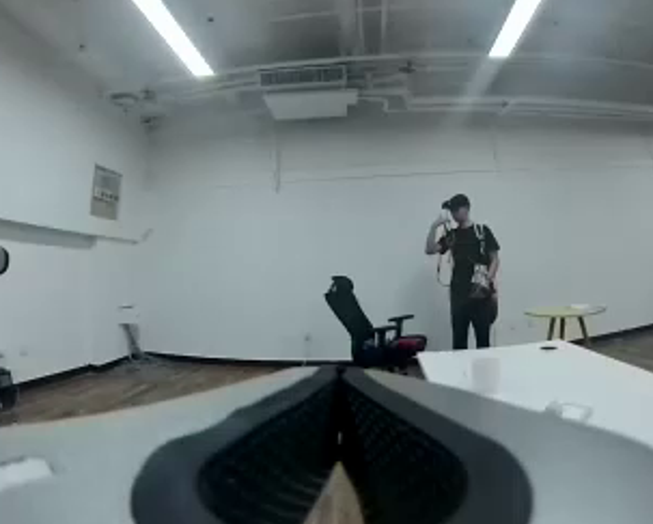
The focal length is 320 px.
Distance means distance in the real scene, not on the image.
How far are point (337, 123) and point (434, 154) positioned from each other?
42.38 inches

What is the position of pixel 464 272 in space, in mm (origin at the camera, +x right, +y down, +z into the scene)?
(1046, 97, 2386)

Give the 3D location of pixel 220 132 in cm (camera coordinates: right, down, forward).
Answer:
(-120.5, -143.2, 343.0)

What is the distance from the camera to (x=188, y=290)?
11.273 ft

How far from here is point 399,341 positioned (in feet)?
7.915

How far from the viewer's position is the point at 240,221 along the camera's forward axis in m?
3.381

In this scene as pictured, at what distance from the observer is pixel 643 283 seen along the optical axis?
2.796 m

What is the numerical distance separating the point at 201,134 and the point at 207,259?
143.2 cm

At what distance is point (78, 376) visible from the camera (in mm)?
2718

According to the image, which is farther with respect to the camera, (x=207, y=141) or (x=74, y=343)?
(x=207, y=141)

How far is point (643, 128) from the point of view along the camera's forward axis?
279.4 centimetres

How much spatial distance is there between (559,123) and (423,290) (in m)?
2.441

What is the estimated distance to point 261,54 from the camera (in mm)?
2776

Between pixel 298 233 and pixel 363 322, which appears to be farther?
pixel 298 233

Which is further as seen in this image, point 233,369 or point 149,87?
point 233,369

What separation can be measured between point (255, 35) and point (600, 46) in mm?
3815

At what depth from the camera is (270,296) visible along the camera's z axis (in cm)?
332.8

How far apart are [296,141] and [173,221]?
1.626 metres

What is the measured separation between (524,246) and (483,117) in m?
1.452

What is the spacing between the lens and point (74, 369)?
2670mm

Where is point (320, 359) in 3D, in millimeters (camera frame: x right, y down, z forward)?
(-67, 970, 3258)
